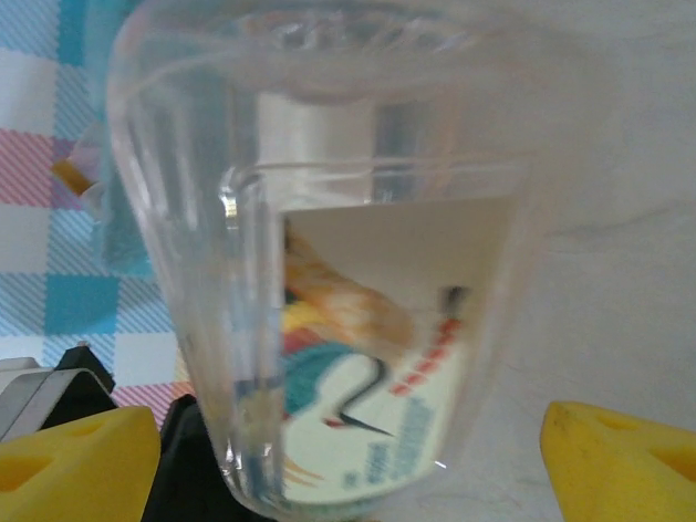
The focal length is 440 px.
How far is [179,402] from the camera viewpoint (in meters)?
0.196

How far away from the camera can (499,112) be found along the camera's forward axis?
1.069 feet

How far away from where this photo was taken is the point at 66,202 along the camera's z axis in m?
0.547

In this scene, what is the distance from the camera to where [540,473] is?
318 millimetres

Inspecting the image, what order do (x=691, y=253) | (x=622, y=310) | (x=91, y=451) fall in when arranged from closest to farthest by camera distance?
(x=91, y=451)
(x=691, y=253)
(x=622, y=310)

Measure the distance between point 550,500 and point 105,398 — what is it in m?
0.307

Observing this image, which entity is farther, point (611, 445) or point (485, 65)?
point (485, 65)

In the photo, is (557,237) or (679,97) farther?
(557,237)

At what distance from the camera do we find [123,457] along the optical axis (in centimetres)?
7.9

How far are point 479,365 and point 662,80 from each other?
0.786 feet

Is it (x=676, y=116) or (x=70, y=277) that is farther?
(x=70, y=277)

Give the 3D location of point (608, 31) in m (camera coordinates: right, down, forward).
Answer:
(0.177, -0.156, 0.296)

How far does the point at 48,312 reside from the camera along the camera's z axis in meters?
0.569

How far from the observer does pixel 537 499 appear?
12.59 inches

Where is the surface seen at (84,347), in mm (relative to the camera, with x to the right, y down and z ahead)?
(-89, 29, 144)

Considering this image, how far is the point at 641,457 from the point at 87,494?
0.285 feet

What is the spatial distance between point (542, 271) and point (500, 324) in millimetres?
57

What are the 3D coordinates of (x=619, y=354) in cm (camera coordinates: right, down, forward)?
(17.3, 6.0, 27.8)

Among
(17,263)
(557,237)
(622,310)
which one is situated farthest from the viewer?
(17,263)

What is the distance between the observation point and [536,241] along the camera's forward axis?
13.11 inches

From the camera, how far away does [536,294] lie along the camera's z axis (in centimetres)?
33.0

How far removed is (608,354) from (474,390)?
0.121 meters

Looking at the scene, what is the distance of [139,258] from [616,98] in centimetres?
36.7
